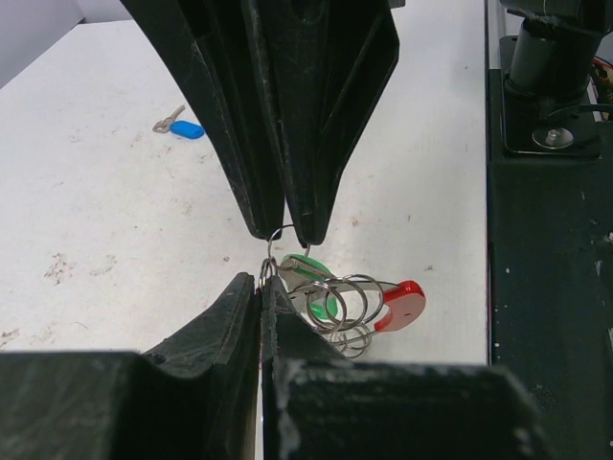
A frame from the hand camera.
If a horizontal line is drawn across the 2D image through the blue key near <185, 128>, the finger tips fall below it.
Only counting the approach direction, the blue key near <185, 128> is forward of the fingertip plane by 31.2 cm.
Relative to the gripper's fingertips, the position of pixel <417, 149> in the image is higher.
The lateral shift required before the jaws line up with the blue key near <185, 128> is 10.1 cm to the left.
